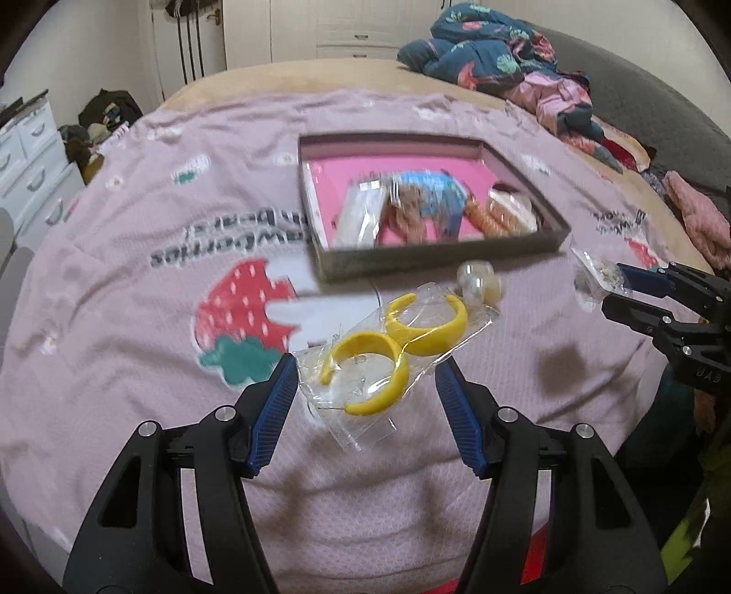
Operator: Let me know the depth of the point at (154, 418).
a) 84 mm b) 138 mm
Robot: b
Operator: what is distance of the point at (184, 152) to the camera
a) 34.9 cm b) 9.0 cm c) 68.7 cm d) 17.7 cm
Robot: a
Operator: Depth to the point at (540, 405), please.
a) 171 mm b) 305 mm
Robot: a
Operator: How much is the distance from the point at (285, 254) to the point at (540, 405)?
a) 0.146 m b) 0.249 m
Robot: b
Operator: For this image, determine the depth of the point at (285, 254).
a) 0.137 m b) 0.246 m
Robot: b
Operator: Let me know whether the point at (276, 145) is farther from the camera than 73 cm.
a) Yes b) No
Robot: b
